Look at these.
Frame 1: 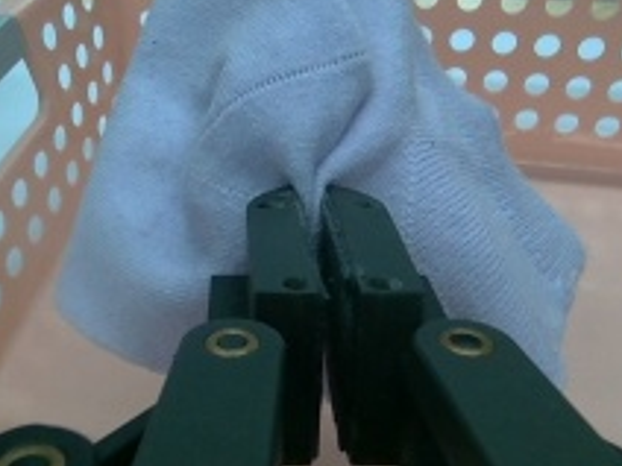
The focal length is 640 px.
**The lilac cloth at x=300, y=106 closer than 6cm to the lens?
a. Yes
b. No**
b

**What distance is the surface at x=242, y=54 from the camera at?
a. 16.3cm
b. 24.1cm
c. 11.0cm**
c

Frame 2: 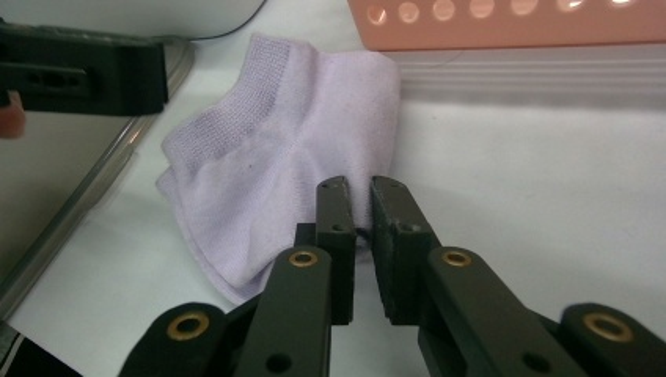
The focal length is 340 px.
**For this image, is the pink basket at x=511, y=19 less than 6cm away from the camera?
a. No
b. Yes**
a

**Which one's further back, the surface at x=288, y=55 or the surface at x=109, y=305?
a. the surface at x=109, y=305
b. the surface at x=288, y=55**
a

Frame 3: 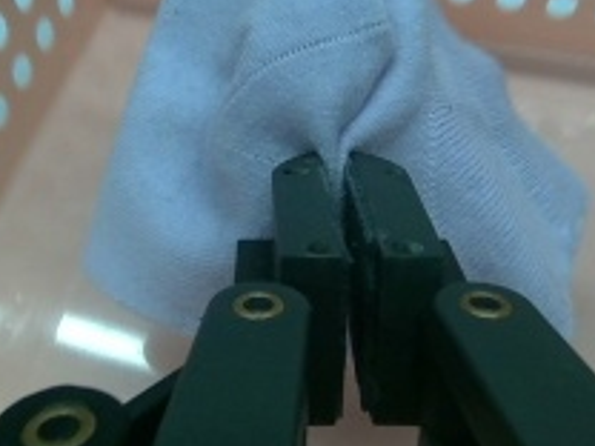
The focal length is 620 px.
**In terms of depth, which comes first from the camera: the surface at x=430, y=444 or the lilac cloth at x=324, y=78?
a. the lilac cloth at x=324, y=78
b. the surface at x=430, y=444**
b

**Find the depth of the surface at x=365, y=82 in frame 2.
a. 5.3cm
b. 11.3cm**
b

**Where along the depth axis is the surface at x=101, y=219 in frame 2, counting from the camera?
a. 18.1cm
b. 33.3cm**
a

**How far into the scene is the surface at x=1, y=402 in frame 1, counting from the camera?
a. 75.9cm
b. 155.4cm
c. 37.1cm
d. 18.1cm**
d

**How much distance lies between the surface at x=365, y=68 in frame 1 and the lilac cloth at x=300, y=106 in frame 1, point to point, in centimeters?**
1.4cm

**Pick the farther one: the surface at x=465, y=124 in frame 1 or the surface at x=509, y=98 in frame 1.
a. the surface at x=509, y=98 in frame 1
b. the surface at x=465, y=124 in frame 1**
a

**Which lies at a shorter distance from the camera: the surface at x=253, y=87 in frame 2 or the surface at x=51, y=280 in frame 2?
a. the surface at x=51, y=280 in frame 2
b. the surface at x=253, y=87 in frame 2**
b

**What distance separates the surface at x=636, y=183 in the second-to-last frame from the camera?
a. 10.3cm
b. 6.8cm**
a

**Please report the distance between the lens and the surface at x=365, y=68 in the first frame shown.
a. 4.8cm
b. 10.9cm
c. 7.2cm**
b

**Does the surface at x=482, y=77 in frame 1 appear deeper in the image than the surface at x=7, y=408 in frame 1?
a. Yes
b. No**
a

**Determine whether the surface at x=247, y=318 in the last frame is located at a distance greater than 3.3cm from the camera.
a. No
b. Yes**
b

